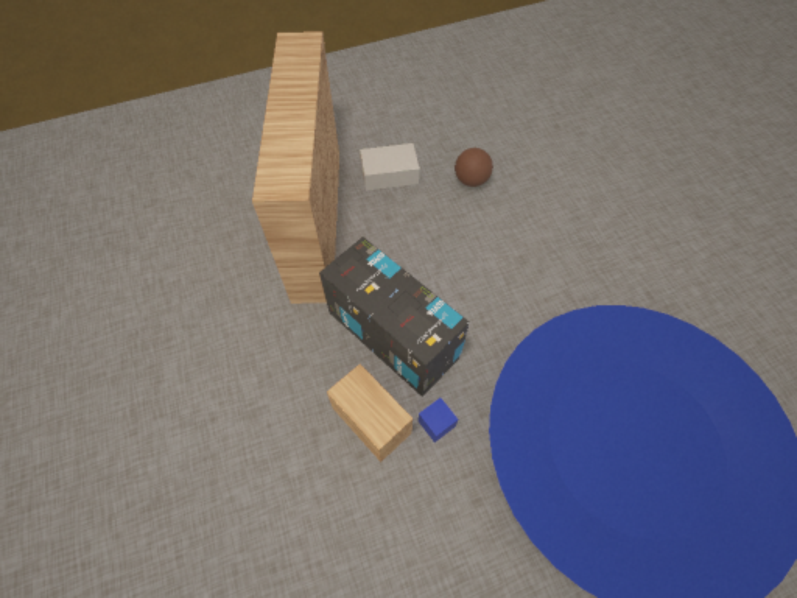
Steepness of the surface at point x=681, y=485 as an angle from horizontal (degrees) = 0
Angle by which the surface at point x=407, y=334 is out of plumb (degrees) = 89
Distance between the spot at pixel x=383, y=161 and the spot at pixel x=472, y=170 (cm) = 10
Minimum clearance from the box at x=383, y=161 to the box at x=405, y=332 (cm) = 12
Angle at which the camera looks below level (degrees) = 61
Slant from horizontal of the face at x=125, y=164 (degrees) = 0
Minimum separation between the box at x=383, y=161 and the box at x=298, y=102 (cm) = 3
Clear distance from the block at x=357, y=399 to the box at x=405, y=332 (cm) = 3
